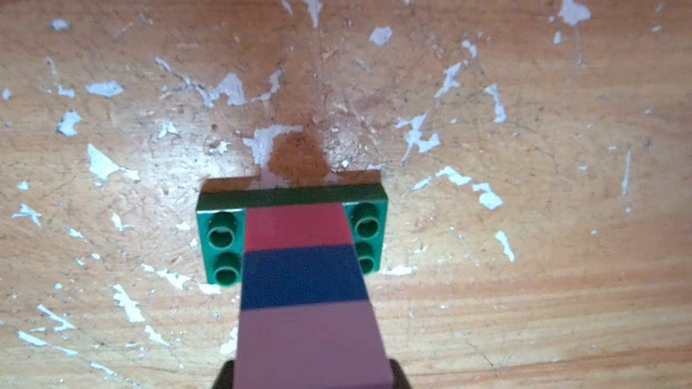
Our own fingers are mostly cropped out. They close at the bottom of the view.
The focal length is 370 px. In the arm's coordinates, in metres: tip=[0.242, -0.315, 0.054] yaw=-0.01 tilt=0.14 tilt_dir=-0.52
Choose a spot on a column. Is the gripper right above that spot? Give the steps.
Column: pixel (301, 273)
Spot straight below the gripper: (306, 377)
Offset right in the image ≈ 0.000 m
Offset up in the image ≈ 0.021 m
Image right, in the arm's axes = (cos(yaw), sin(yaw)) = (cos(-0.01), sin(-0.01)) = (1.000, -0.010)
Image up, in the arm's axes = (-sin(yaw), cos(yaw)) = (0.010, 1.000)
Move = offset right × image right + offset up × image up = 0.000 × (1.000, -0.010) + 0.021 × (0.010, 1.000) = (0.000, 0.021) m
New position = tip + move = (0.242, -0.315) + (0.000, 0.021) = (0.242, -0.294) m
Length of the move = √(0.000² + 0.021²) = 0.021 m
Lined up (within 0.02 m)? 0.021 ≥ 0.02, so no
